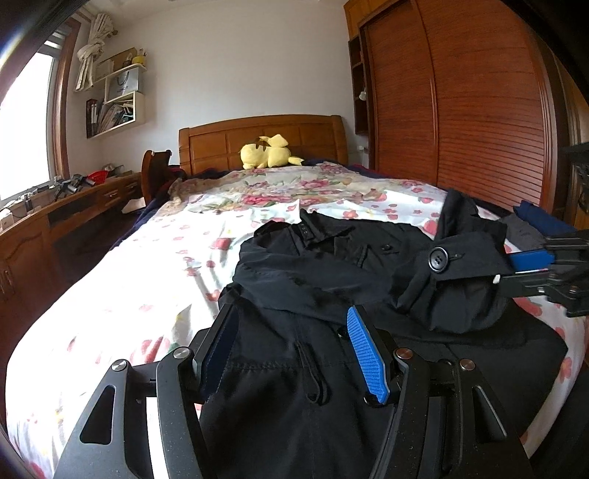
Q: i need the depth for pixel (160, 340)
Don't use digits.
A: twenty-five centimetres
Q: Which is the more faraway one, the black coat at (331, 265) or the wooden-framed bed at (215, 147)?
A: the wooden-framed bed
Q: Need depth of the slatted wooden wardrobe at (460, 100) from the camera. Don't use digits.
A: sixty-nine centimetres
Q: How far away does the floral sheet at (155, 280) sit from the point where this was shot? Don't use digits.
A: forty centimetres
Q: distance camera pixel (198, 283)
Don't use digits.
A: thirty-nine centimetres
